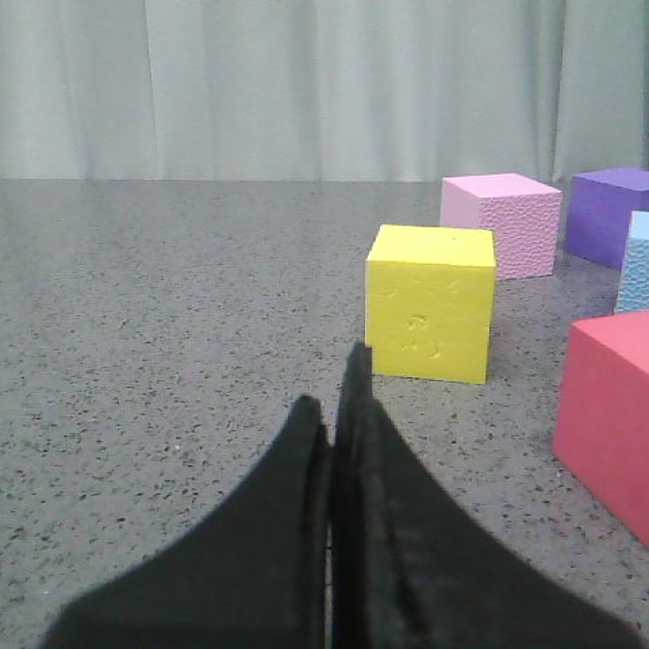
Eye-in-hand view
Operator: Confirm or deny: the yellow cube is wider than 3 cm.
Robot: yep
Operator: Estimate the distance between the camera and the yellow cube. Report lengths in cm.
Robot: 31.3 cm
